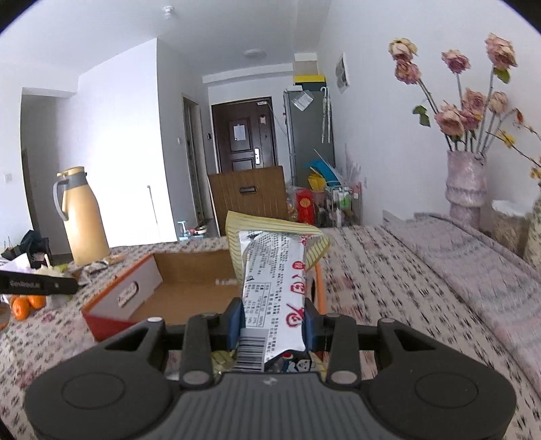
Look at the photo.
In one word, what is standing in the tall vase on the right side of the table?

Flowers

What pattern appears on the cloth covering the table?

Small, repeated purple motifs

What depth does the camera see the silver snack packet at x=276, y=281 at in m?

0.13 m

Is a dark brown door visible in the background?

Yes, a dark brown door is visible in the background.

